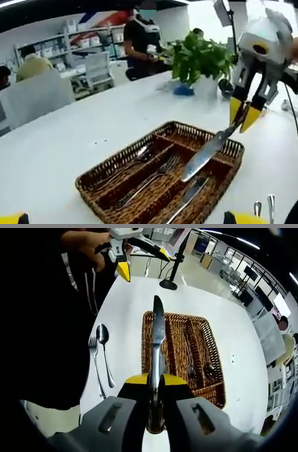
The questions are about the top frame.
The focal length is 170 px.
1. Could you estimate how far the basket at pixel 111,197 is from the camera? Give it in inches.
~12.4 in.
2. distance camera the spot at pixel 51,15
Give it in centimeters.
~383.8 cm.
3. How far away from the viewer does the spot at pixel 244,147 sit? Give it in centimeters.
~38.7 cm.
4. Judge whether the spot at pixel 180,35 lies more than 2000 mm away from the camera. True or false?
True.
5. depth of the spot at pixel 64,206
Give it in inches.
~12.5 in.
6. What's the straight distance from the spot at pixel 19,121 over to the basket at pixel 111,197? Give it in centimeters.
~89.3 cm.
